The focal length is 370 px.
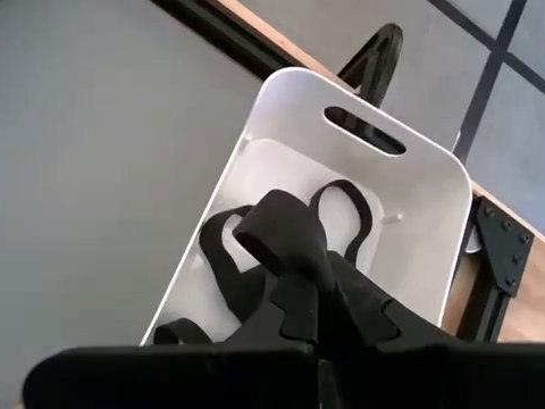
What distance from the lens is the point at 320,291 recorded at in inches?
3.26

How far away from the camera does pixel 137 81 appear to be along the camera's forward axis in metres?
0.258

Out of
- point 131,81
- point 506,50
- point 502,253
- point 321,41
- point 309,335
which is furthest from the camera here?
point 506,50

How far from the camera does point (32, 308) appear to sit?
21.5 centimetres

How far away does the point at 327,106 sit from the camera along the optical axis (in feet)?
0.729

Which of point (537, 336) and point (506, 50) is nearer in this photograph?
point (537, 336)

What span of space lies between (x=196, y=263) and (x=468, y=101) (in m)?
1.569

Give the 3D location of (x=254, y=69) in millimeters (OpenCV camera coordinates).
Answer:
(-13, -103, 282)

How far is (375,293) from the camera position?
0.252 ft

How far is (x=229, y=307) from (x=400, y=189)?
0.143 m

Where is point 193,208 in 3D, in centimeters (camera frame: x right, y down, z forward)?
(-5.3, 0.3, 25.2)

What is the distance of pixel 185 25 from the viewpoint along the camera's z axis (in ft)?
0.903

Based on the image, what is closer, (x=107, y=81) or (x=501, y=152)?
(x=107, y=81)

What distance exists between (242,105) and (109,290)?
0.156 meters

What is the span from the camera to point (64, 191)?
0.760ft

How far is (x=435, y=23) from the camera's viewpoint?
1516 mm

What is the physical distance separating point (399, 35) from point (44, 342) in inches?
12.37
